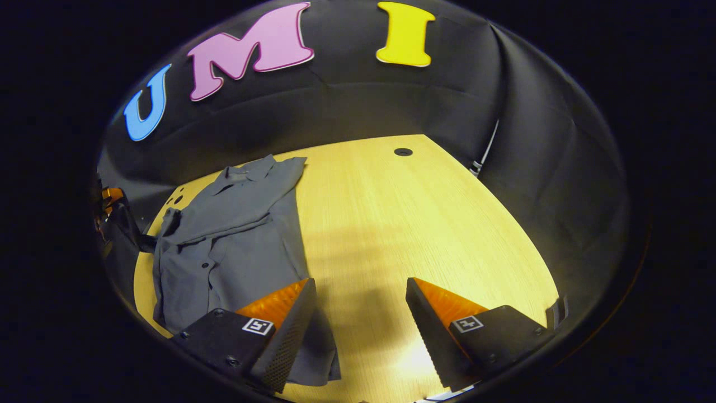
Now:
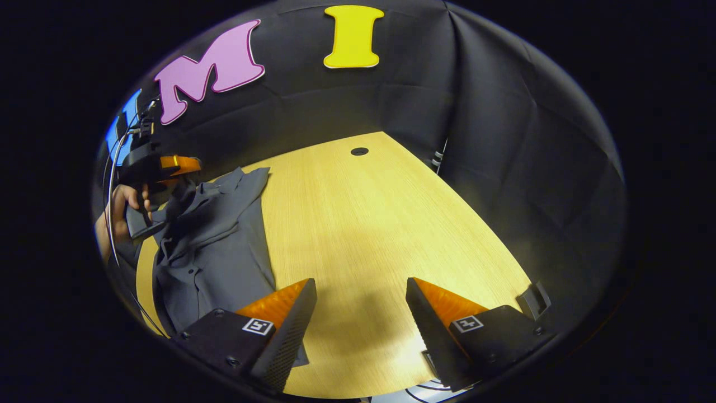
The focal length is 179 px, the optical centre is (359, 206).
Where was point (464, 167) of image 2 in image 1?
[502, 180]
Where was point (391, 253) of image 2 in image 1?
[444, 262]
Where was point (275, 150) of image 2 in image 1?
[313, 141]
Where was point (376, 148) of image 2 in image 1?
[420, 150]
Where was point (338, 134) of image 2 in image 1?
[381, 132]
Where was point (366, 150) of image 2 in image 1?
[410, 151]
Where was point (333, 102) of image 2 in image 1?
[380, 97]
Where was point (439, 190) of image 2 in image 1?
[486, 200]
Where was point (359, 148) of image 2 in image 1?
[402, 149]
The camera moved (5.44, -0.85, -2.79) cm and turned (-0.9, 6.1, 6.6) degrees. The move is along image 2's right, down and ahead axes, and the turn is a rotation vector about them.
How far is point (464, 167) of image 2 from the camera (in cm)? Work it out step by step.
In image 1: (502, 180)
Lens distortion: too large to triangulate
Estimated depth: about 59.7 cm
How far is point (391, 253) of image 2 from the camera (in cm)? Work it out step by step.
In image 1: (444, 262)
Lens distortion: too large to triangulate
Estimated depth: about 25.9 cm
